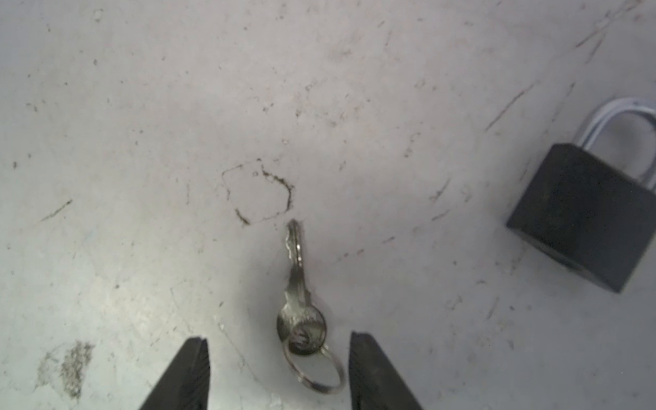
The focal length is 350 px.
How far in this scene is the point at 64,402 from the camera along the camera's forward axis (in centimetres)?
12.0

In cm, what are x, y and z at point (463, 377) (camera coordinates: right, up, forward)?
(4.0, -4.9, 12.7)

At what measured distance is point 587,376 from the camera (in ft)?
0.423

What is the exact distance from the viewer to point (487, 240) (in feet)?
0.406

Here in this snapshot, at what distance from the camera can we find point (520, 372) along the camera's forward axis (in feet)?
0.419

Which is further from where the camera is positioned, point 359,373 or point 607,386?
point 607,386

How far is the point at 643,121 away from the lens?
0.406 ft

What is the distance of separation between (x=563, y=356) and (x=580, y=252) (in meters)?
0.034

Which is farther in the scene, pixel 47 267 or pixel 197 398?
pixel 47 267

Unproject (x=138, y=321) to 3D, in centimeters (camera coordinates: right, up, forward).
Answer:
(-6.5, -3.7, 11.9)

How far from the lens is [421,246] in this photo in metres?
0.123

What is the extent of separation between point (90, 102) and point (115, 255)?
5.1cm

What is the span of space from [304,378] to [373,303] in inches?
1.25

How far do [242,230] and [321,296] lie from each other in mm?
33

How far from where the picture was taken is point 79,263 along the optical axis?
0.117 meters

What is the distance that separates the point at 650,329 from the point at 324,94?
0.390ft

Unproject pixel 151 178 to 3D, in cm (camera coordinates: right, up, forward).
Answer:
(-6.1, 0.8, 11.5)

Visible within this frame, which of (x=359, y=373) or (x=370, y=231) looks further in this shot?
(x=370, y=231)

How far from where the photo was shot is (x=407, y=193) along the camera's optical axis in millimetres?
121

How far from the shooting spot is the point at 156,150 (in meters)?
0.115

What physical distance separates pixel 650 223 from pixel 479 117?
5.1 centimetres
